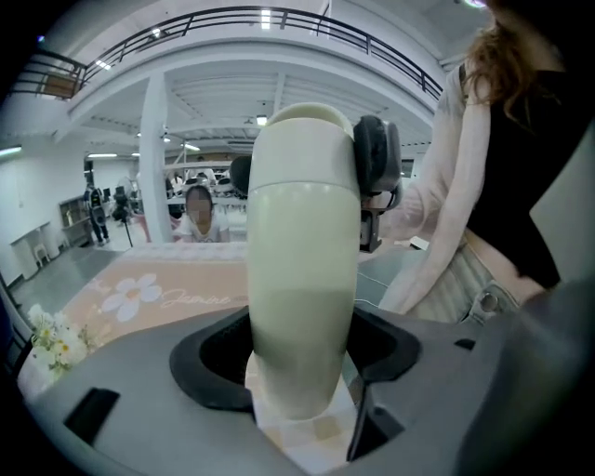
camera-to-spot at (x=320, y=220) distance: 0.05 m
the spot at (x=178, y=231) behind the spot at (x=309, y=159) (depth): 1.66 m
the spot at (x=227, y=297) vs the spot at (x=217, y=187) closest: the spot at (x=227, y=297)
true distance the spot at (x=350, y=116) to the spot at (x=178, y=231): 4.04 m
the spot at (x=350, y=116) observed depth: 2.47 m
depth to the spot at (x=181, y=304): 0.24 m
